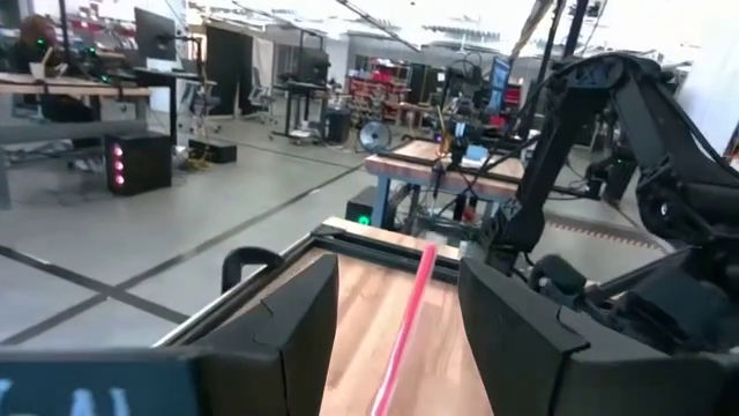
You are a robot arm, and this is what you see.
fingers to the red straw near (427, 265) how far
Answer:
6.1 in
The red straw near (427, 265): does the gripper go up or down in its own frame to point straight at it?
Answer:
down
